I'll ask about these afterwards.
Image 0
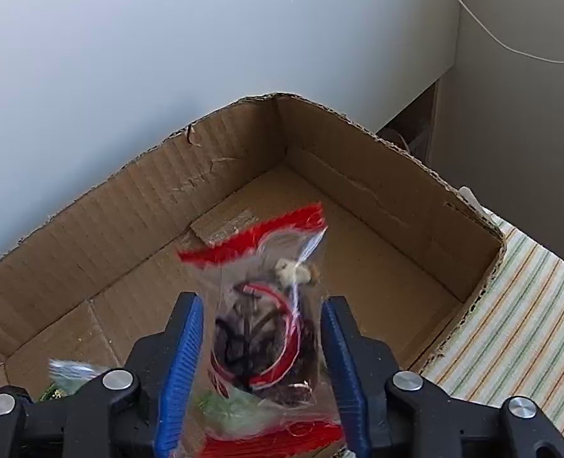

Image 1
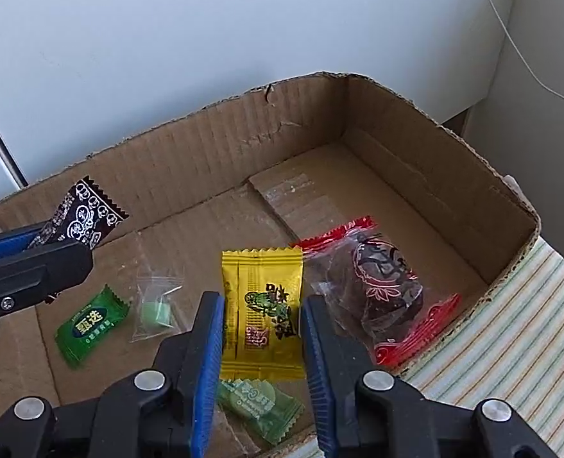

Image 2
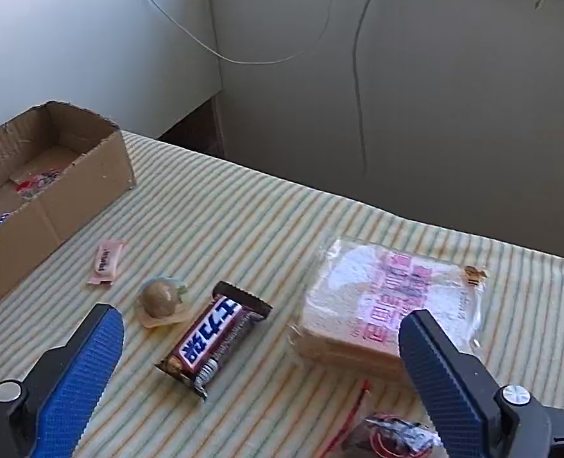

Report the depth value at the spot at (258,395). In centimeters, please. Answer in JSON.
{"value_cm": 22.1}

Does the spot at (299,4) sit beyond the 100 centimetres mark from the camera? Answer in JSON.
{"value": false}

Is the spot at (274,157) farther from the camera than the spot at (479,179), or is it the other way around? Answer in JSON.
{"value": "spot at (274,157)"}

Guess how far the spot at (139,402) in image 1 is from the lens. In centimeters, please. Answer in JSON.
{"value_cm": 7.0}

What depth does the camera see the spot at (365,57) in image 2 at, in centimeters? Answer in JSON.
{"value_cm": 57.1}

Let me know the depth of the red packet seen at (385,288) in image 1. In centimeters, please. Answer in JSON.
{"value_cm": 17.0}

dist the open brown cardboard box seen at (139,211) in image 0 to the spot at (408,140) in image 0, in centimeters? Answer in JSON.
{"value_cm": 53.5}

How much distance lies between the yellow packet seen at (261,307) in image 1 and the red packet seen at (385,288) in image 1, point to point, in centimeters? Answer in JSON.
{"value_cm": 7.0}

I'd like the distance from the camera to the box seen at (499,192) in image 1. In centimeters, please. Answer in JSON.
{"value_cm": 18.1}

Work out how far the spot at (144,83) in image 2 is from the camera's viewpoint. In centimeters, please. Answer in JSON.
{"value_cm": 58.8}

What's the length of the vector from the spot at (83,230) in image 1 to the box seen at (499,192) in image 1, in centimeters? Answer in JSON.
{"value_cm": 19.2}

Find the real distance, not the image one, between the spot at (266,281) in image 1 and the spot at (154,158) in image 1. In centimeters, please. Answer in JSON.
{"value_cm": 12.6}

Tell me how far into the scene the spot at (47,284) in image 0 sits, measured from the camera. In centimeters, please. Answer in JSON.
{"value_cm": 20.0}

